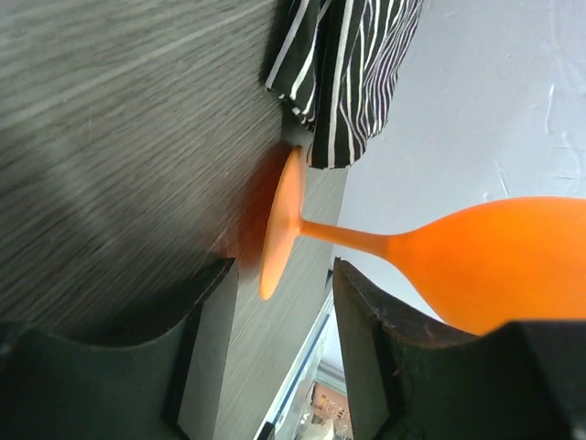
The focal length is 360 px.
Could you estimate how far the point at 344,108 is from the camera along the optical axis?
14.5cm

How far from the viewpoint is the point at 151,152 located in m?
0.087

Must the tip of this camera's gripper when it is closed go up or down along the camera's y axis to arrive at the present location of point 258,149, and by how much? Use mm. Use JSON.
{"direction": "up", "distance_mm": 47}

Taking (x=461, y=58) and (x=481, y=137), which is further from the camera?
(x=481, y=137)

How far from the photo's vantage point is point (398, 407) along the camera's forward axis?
0.066 meters

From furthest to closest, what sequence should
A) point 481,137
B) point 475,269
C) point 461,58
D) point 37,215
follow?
1. point 481,137
2. point 461,58
3. point 475,269
4. point 37,215

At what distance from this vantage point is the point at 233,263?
0.140 metres

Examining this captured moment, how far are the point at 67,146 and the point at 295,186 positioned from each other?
0.364 ft

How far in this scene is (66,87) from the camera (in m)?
0.062

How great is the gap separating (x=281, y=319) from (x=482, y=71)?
9.69 inches

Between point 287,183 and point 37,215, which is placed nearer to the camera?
point 37,215

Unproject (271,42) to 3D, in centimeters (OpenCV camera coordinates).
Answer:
(-0.6, -6.1, 12.0)

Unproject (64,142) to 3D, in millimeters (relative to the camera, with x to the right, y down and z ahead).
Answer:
(-41, -15, 66)

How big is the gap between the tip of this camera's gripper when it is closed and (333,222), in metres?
0.193

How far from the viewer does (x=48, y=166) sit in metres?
0.065

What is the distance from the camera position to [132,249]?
93 millimetres

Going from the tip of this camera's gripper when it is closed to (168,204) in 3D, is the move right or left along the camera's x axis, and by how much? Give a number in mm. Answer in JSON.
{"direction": "left", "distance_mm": 31}

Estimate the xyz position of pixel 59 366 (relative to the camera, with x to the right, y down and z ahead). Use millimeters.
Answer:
(-27, 17, 42)

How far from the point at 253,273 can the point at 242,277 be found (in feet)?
0.041

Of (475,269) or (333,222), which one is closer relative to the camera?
(475,269)

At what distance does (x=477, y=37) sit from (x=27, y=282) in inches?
12.18

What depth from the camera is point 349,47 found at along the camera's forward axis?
12.8 cm

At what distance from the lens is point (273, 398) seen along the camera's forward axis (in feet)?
1.250

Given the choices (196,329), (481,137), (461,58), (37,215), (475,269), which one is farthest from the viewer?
(481,137)

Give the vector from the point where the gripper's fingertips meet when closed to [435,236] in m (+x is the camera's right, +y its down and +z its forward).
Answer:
(0.068, -0.012, 0.010)

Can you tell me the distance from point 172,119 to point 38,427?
0.231 ft

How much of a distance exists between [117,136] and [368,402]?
0.084 metres
